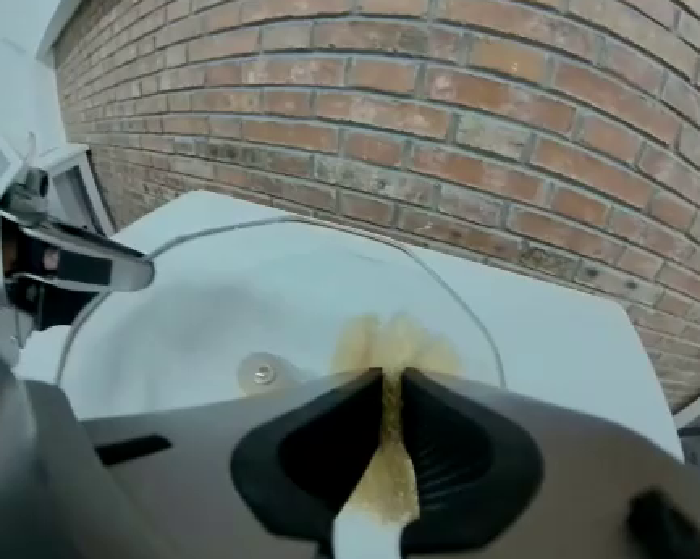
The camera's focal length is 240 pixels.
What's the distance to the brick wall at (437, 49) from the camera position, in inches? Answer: Close to 9.4 inches.
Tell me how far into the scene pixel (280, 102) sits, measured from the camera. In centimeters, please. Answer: Close to 38.8 centimeters.
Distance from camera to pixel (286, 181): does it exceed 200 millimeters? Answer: Yes
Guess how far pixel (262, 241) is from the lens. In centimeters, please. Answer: About 34.1 centimeters.
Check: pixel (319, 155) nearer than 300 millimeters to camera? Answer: No
